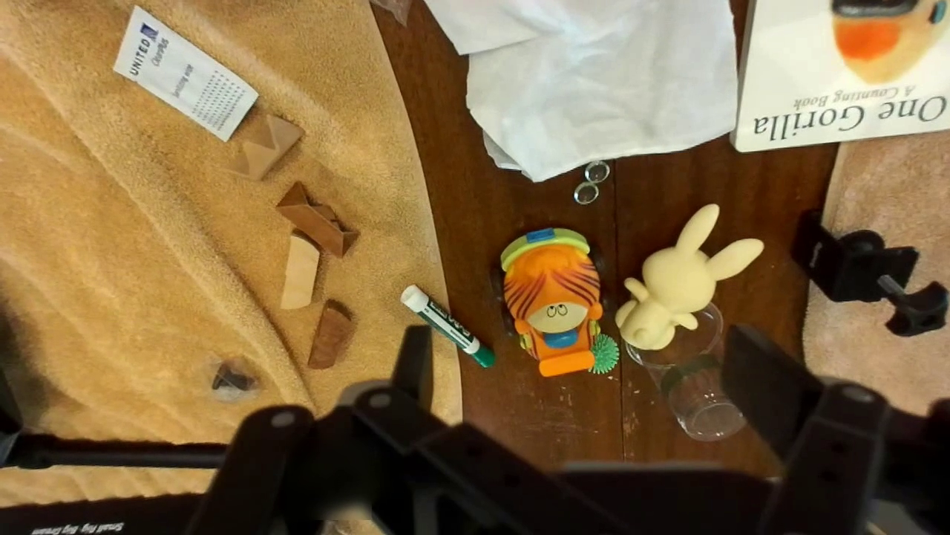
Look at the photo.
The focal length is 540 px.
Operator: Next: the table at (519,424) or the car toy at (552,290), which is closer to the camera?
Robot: the car toy
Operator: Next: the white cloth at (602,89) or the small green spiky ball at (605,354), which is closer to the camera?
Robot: the white cloth
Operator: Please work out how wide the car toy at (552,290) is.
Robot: 7.3cm
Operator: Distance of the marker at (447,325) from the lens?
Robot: 48.8cm
